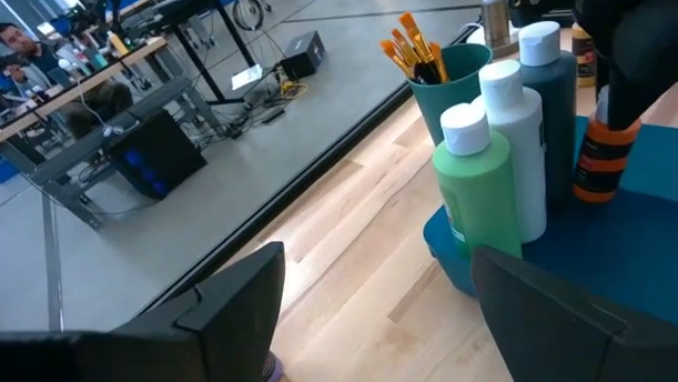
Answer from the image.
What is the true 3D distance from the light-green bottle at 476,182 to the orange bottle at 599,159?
132 mm
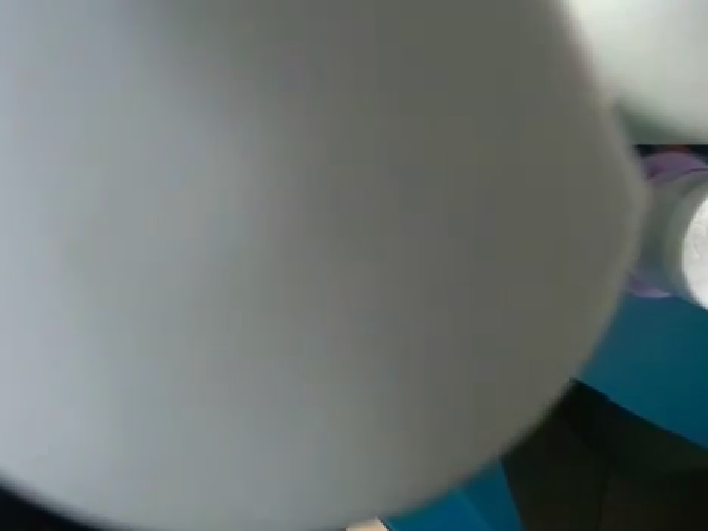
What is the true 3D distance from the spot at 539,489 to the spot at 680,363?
167 mm
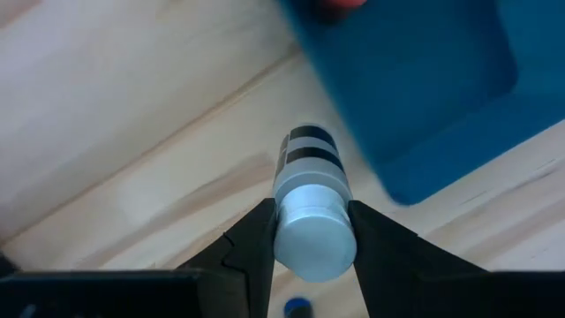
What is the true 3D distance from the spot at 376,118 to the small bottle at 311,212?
210 mm
